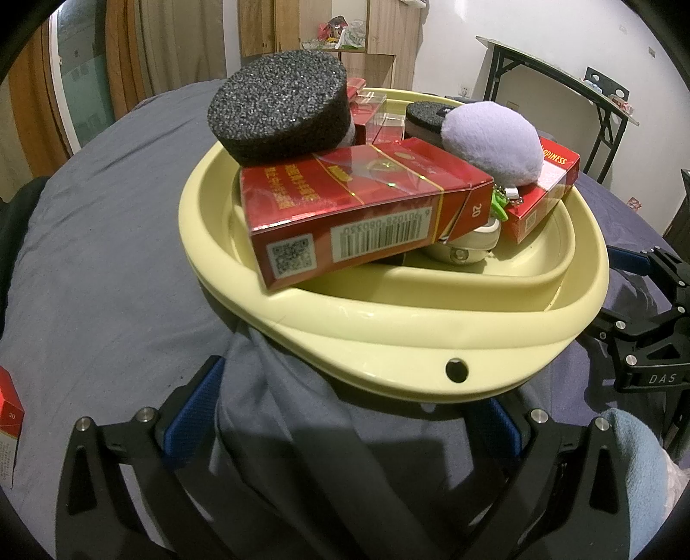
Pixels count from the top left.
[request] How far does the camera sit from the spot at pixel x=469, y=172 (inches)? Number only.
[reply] 3.2
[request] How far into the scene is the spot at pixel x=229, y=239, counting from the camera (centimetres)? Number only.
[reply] 11.4
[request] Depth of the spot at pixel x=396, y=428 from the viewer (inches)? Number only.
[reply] 3.3
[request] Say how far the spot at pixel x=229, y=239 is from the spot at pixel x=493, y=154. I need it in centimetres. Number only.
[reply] 12.7
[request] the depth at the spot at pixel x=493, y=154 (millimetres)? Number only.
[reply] 93
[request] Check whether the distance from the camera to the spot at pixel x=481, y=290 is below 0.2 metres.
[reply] Yes
